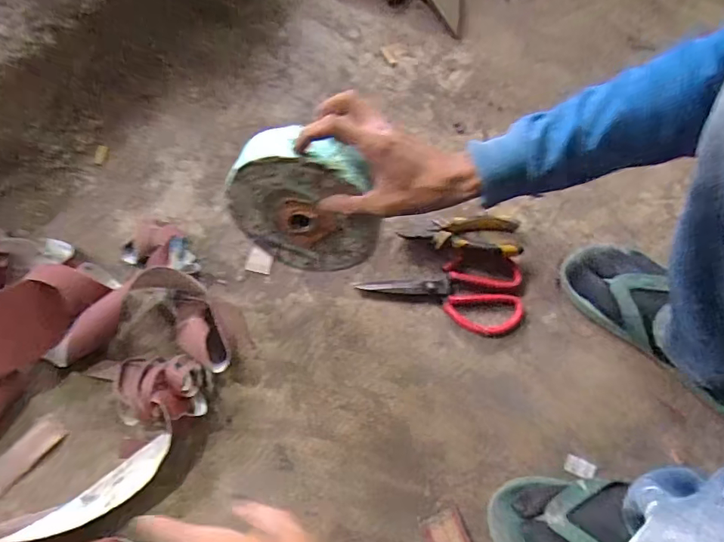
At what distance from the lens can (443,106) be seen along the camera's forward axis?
68.1 cm

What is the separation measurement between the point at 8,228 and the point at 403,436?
58.0cm

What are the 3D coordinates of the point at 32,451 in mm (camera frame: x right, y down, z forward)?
(-376, 206, 550)

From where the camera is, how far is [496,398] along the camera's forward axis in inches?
21.96

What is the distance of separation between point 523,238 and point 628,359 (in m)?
0.188

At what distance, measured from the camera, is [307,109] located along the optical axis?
671mm

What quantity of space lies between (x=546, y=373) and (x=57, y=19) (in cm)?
74.2

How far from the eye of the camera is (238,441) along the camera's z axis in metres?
0.551

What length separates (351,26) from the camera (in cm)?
71.4

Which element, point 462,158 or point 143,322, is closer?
point 462,158

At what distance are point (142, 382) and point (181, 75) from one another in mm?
418

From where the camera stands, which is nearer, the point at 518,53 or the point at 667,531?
the point at 667,531

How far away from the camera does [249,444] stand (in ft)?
1.808

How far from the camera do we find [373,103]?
0.677 meters

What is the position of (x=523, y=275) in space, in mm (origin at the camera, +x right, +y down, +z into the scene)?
(201, 6, 601)

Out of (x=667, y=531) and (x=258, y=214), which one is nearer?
(x=667, y=531)

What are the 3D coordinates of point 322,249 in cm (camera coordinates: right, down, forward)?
(-4.1, -2.2, 50.3)

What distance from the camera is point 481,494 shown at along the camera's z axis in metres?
0.532

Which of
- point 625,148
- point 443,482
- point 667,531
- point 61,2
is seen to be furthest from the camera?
point 61,2

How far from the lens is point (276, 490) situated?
0.536 m

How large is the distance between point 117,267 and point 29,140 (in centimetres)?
20.5

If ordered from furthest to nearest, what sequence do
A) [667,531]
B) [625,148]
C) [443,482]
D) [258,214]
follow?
1. [443,482]
2. [258,214]
3. [625,148]
4. [667,531]

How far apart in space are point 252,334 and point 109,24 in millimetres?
442
